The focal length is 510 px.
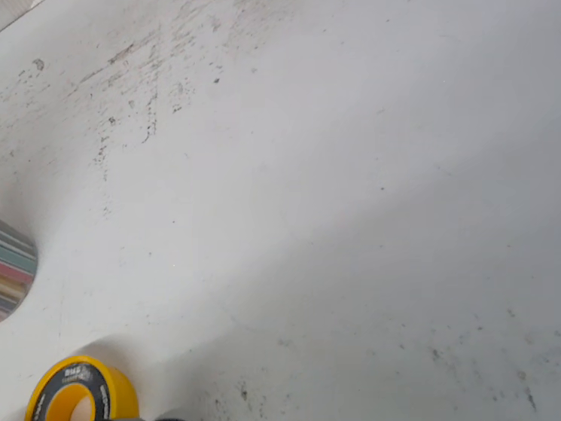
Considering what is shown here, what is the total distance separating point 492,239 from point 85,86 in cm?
29.3

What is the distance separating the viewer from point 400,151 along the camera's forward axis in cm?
26.6

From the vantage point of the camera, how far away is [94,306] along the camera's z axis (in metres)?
0.270

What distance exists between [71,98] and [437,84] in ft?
0.840

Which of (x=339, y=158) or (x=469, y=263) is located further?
(x=339, y=158)

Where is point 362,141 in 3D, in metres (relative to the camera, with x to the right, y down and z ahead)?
(0.037, -0.032, 0.275)

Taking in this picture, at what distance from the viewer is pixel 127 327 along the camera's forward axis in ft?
0.845

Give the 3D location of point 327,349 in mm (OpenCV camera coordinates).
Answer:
(18, 55, 226)

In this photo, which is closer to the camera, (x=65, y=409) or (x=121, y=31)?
(x=65, y=409)

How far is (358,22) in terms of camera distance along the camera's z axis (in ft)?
1.039

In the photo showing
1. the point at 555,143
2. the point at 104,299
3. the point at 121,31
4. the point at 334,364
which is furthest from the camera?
the point at 121,31

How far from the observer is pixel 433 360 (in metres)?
0.215

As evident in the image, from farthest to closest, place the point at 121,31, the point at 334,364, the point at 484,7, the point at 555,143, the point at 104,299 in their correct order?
the point at 121,31 > the point at 484,7 > the point at 104,299 > the point at 555,143 > the point at 334,364

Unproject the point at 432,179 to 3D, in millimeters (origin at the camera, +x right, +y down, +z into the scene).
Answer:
(64, -13, 254)

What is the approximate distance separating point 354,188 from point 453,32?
9.6 cm

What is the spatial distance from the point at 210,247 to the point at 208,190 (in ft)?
0.115

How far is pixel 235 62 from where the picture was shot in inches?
13.12

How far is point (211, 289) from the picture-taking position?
0.256 meters

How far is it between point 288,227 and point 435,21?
0.432 feet

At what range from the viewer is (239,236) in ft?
0.875

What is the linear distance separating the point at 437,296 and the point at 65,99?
0.296 m

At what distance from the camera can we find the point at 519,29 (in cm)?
28.2

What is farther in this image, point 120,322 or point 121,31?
point 121,31
